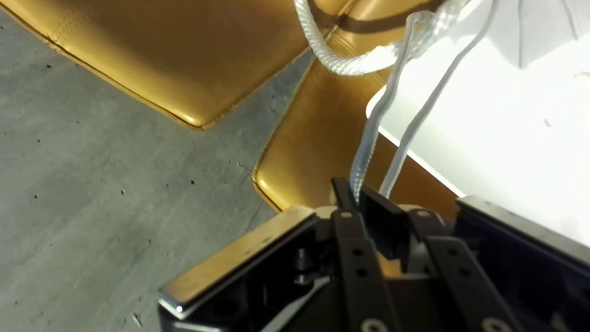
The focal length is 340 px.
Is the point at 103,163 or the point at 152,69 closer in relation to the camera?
the point at 152,69

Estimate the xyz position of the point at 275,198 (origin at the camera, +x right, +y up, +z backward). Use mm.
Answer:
(-21, -38, -384)

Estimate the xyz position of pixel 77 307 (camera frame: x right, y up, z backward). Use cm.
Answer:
(-21.5, -14.0, -33.6)

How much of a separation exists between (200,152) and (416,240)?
43.4 cm

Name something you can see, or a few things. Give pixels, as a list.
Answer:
- cord (368, 139)
- rope (352, 64)

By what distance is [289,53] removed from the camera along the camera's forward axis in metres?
0.43

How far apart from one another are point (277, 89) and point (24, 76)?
360mm

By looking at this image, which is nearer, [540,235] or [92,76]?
[540,235]

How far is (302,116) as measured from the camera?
1.424ft

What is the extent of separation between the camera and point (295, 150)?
1.349ft

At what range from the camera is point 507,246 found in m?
0.11

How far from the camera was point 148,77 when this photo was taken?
0.34 metres

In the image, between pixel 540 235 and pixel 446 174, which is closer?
pixel 540 235

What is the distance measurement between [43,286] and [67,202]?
0.300ft

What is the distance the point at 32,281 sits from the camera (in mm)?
329

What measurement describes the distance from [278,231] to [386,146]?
385 mm

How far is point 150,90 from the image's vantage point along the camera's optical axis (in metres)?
0.34

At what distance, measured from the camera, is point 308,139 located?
426mm
